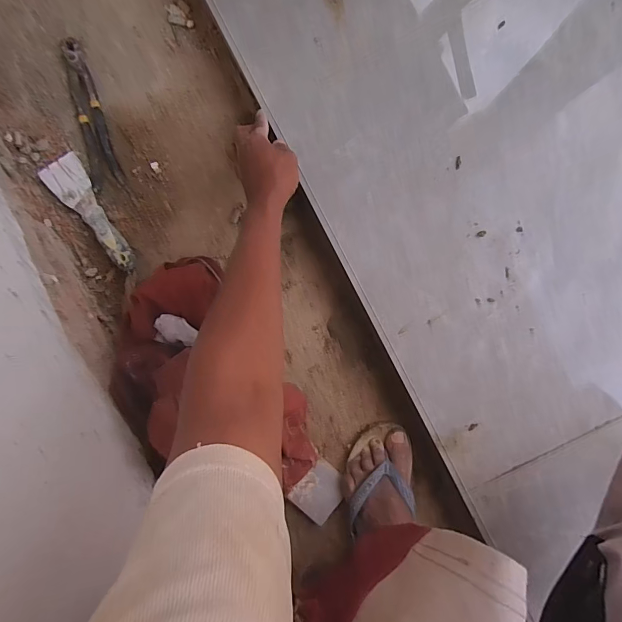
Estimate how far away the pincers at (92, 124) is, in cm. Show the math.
Edges: (65, 38), (103, 187)
Actual span parallel to the image plane: about 22.6 cm
Apparent span = sqrt((103 - 65)^2 + (187 - 38)^2) = 154 px
Focal length: about 400 px
Depth = focal length * actual span / apparent span = 400 * 22.6 / 154 = 58.7 cm
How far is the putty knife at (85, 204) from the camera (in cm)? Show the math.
Edges: (47, 165), (133, 266)
Actual span parallel to the image plane: about 19.6 cm
Apparent span = sqrt((133 - 47)^2 + (266 - 165)^2) = 133 px
Depth = focal length * actual span / apparent span = 400 * 19.6 / 133 = 58.9 cm
